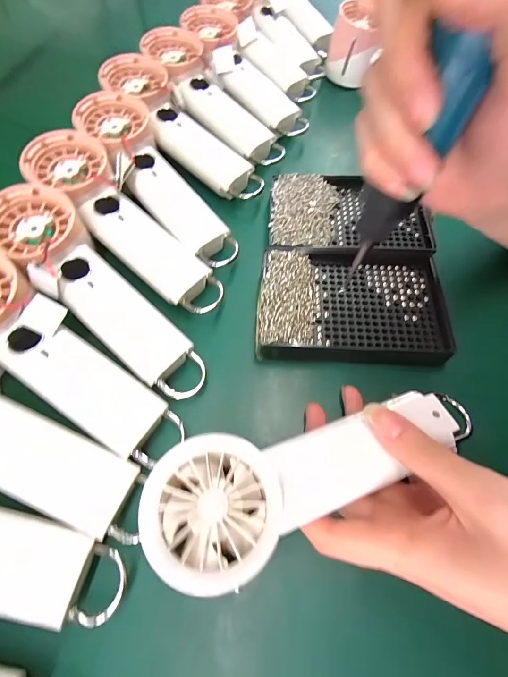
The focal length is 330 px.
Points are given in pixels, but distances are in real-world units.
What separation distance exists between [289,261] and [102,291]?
0.457ft

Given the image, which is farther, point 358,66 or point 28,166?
point 358,66

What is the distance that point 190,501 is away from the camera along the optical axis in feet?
0.50

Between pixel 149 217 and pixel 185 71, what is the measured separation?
0.18m

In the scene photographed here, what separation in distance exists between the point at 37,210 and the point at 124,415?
168 mm

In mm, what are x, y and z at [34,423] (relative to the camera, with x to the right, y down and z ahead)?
(-131, 51, 197)

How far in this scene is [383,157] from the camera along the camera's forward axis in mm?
147

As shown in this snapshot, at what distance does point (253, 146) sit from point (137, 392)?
261 mm

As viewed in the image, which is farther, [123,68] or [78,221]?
[123,68]

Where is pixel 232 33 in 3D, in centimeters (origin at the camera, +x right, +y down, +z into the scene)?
(-2.4, -33.8, 36.8)

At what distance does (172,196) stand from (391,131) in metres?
0.19

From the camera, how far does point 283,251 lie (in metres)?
0.26

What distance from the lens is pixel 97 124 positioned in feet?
0.96

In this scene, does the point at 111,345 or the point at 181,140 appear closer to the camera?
the point at 111,345

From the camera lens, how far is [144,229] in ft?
0.88

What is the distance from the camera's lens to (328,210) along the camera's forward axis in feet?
0.96

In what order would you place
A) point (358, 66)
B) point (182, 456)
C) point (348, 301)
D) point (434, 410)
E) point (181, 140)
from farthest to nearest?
point (358, 66), point (181, 140), point (348, 301), point (434, 410), point (182, 456)

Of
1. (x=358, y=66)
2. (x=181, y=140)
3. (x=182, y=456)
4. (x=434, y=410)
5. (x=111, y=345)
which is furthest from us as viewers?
(x=358, y=66)

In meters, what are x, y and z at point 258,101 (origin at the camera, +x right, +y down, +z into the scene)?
(0.004, -0.250, 0.349)

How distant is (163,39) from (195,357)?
1.149 feet

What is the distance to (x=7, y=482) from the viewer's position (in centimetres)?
18.4

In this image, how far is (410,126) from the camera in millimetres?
134

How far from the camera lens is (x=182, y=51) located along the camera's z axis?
0.35 m
